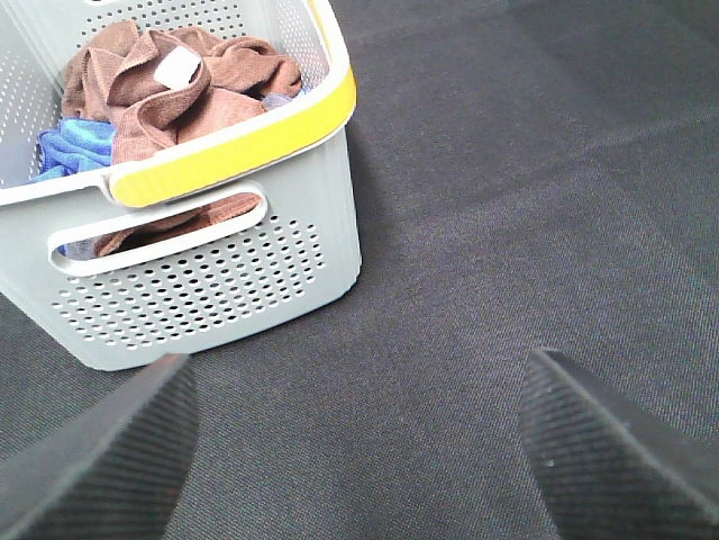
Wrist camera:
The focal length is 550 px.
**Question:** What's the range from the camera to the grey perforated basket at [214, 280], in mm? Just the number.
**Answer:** 367

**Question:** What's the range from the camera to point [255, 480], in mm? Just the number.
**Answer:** 360

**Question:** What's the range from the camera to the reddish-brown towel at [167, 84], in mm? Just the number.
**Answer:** 451

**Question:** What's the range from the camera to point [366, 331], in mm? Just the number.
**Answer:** 422

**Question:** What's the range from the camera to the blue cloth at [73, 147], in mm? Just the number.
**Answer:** 475

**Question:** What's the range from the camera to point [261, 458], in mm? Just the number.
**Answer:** 369

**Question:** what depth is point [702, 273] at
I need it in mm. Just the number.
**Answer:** 419

